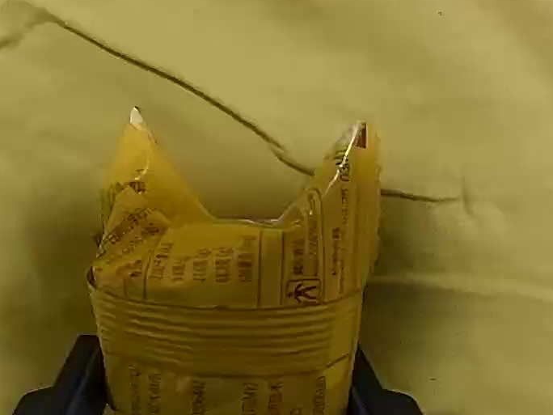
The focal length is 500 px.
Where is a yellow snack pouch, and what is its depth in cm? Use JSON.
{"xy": [236, 311], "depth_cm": 8.0}
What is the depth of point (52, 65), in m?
0.116
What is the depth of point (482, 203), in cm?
10.6
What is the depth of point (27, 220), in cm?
12.3
